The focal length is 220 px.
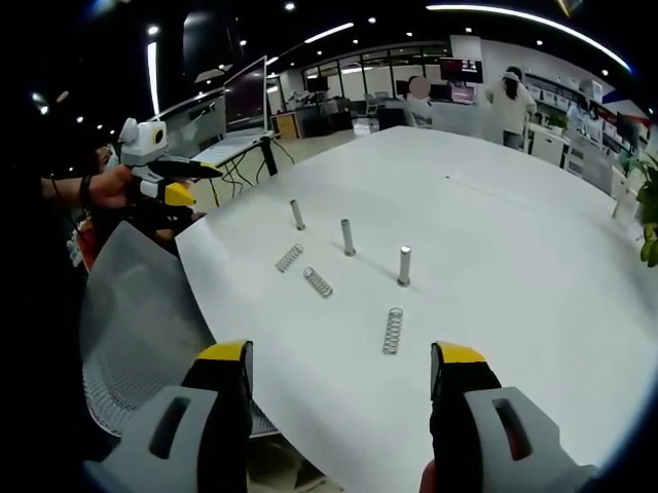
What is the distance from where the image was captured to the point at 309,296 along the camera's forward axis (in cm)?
28.0

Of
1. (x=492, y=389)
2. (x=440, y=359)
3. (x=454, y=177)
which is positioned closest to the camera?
(x=492, y=389)

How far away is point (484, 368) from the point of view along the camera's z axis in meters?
0.069

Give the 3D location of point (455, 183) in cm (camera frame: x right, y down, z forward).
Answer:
(28.6, -16.4, 45.3)

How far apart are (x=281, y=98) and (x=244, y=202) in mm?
5776

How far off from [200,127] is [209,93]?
1017 millimetres

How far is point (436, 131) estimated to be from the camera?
90.0cm

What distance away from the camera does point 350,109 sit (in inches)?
183.23

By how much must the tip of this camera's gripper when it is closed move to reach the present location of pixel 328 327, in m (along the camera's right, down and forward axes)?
(-0.014, 0.026, 0.116)

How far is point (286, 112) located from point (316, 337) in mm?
5498

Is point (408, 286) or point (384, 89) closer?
point (408, 286)

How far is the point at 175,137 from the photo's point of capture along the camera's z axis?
399.6 centimetres

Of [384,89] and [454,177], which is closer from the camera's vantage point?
[454,177]

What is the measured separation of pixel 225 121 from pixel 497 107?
2.396 meters

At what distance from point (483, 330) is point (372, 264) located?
0.175m

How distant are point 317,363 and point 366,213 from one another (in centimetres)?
28.4

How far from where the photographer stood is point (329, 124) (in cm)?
473.8

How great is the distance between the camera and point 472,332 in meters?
0.198

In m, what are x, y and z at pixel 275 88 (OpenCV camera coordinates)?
(-1.670, -4.346, 4.465)

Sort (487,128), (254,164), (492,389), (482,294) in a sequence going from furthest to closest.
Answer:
(254,164) → (487,128) → (482,294) → (492,389)

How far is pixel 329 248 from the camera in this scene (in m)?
0.347

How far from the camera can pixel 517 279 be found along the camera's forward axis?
0.230m

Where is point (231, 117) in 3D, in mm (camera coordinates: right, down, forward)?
(-388, -491, 622)

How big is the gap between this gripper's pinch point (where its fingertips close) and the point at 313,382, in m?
0.103

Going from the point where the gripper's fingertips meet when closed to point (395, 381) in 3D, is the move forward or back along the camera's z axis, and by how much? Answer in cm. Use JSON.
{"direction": "forward", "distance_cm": 5.4}

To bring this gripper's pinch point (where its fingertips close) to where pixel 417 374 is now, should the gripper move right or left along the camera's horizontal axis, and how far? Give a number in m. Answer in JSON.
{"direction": "right", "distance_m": 0.075}

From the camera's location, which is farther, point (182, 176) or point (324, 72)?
point (324, 72)
